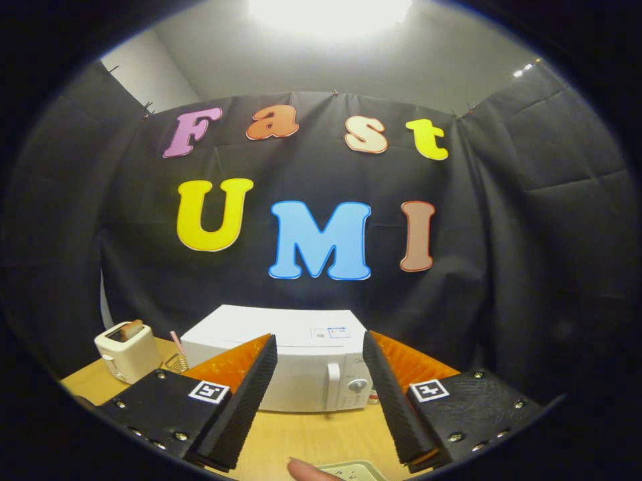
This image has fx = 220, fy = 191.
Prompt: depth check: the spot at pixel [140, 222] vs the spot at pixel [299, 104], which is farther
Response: spot at pixel [299, 104]

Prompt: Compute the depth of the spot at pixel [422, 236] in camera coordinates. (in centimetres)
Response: 74.8

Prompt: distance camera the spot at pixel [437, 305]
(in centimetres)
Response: 72.3

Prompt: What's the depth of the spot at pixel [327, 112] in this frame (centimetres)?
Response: 81.2

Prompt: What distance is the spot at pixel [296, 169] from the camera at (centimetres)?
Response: 75.4

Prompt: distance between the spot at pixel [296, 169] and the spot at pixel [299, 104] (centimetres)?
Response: 42.6

